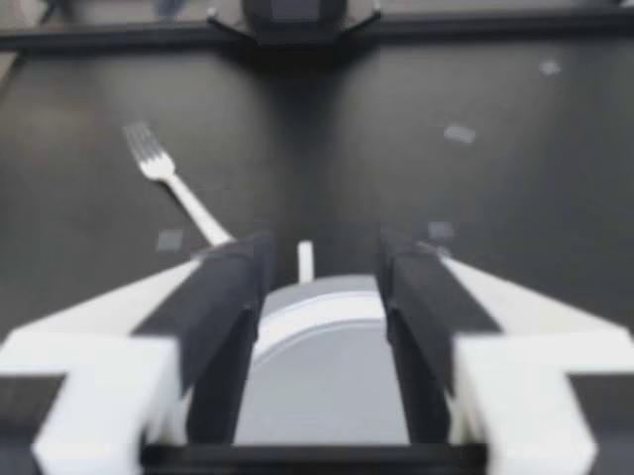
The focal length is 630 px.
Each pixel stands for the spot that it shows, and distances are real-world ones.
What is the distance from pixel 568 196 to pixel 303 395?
0.286 metres

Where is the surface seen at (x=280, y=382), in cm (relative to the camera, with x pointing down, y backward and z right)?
(8.3, -38.3, -2.0)

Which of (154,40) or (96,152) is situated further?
(154,40)

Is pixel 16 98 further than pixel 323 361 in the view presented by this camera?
Yes

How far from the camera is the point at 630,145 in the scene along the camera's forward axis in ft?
1.861

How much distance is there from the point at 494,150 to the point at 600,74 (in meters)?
0.194

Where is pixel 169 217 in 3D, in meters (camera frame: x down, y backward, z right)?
(-0.023, -0.505, -0.115)

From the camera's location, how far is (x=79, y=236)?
491 millimetres

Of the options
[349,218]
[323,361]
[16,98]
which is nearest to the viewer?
[323,361]

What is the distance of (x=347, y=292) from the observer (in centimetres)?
42.3

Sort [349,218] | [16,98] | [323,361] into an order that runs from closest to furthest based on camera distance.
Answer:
[323,361], [349,218], [16,98]

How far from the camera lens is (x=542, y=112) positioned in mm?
609

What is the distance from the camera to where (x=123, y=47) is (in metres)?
0.727

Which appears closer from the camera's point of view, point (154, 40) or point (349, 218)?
point (349, 218)

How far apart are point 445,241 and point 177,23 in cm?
43.6

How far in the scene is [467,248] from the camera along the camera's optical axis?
472 millimetres

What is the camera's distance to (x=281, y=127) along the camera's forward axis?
23.57 inches

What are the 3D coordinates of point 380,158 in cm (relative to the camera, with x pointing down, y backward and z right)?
(-7.8, -55.9, 5.9)

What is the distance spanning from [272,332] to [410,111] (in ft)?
1.013

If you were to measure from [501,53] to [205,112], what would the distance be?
33.5 centimetres

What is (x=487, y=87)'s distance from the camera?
646 millimetres

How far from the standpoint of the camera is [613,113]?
608 mm

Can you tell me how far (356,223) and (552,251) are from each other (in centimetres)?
14.8
